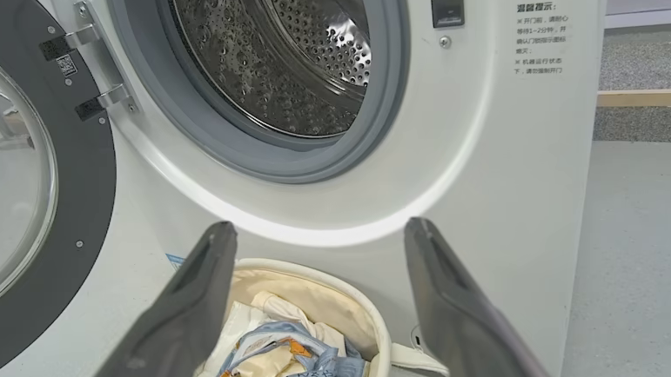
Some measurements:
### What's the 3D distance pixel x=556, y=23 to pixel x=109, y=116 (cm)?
Looks like 50.8 centimeters.

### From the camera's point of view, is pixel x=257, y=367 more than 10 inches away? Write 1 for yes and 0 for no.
1

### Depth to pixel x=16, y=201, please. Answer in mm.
About 436 millimeters from the camera.

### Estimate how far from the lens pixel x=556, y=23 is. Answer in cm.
Maybe 26.3 centimeters.

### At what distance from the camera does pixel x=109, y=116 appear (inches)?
Approximately 21.1 inches.

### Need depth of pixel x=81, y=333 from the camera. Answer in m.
The depth is 0.782 meters.

